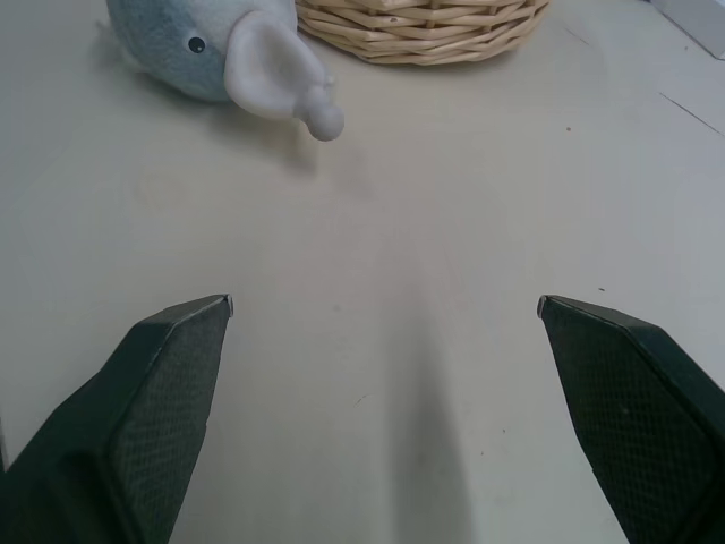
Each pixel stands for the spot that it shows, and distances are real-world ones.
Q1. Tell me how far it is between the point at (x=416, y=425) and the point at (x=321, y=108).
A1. 5 in

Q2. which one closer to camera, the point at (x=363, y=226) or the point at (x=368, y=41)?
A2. The point at (x=363, y=226)

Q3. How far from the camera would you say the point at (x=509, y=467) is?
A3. 5 in

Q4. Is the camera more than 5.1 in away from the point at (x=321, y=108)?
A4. Yes

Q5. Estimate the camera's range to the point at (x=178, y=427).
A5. 3 in

